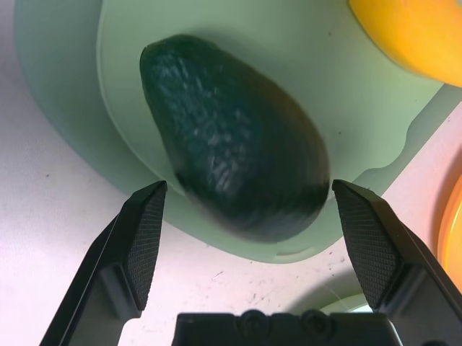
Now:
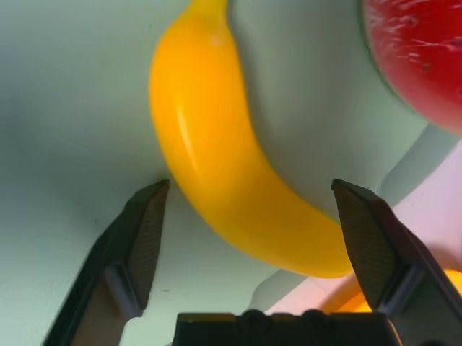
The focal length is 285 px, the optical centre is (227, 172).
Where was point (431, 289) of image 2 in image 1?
on the gripper
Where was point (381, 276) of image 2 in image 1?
on the gripper
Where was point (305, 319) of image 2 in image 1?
on the gripper
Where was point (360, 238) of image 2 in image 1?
on the gripper
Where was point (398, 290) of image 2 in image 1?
on the gripper
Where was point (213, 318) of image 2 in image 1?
on the gripper
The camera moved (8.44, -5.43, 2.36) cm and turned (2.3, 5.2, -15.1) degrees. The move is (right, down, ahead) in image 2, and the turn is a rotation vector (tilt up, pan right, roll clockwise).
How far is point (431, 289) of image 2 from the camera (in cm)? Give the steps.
Match in image 1: it moves with the camera, so can't triangulate
Estimated depth ≈ 7.2 cm
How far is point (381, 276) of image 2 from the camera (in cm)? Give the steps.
Match in image 1: it moves with the camera, so can't triangulate
Estimated depth ≈ 8.6 cm
